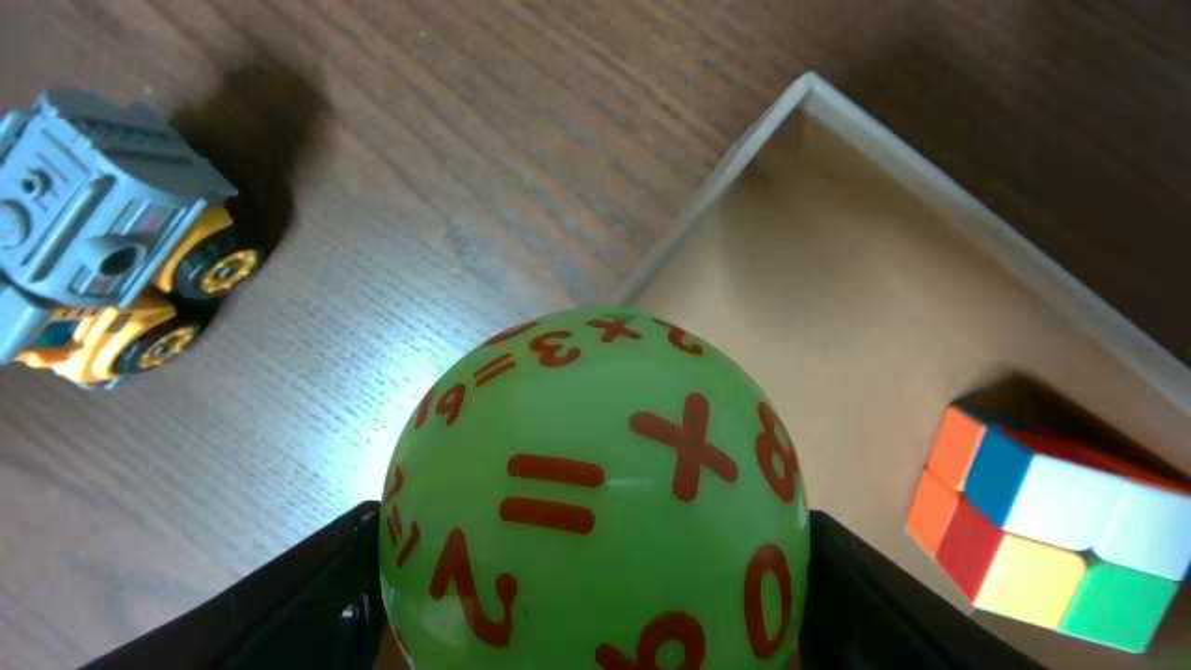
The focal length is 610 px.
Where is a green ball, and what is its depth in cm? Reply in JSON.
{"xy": [598, 523], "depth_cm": 6.7}
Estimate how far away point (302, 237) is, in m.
0.234
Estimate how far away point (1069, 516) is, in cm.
16.6
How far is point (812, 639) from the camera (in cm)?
8.7
